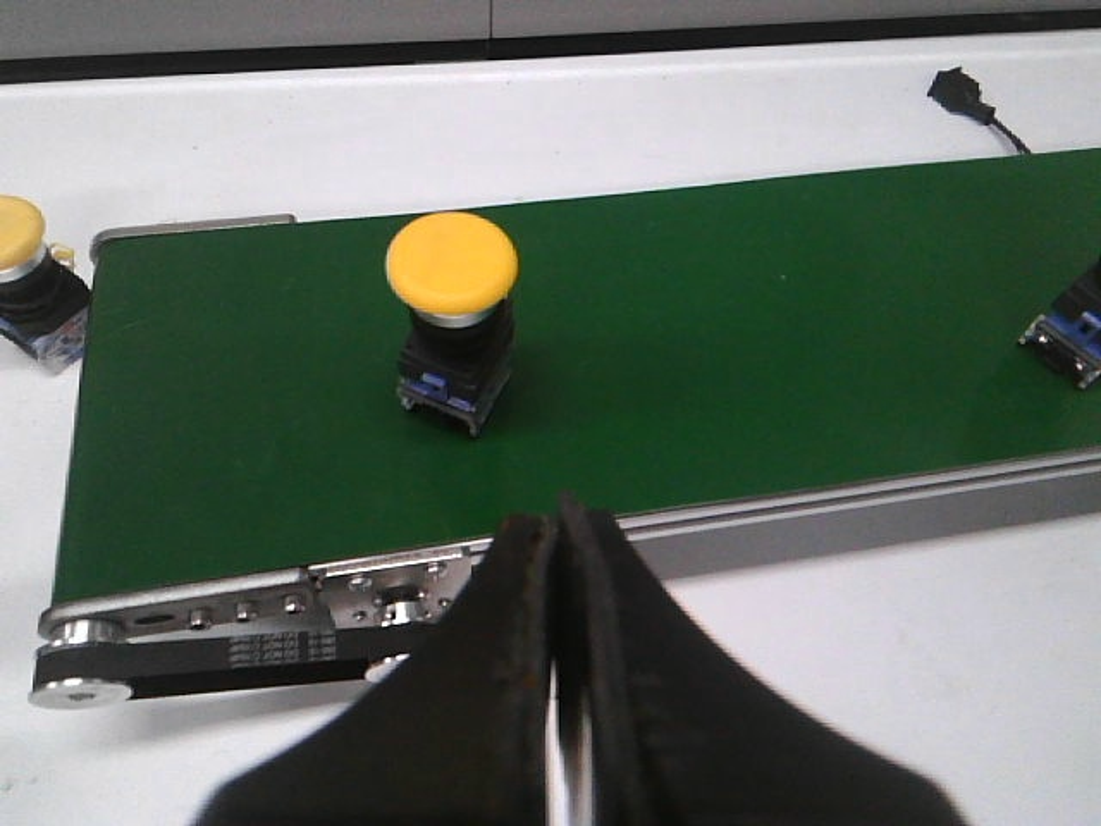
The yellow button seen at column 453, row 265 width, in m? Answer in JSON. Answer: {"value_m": 0.037}
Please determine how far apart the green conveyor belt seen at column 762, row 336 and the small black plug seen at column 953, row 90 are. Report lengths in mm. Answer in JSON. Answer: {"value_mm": 288}
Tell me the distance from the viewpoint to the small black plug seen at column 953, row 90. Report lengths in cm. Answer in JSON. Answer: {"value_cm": 51.4}
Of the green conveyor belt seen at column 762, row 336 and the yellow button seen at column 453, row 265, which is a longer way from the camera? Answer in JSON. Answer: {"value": "green conveyor belt"}
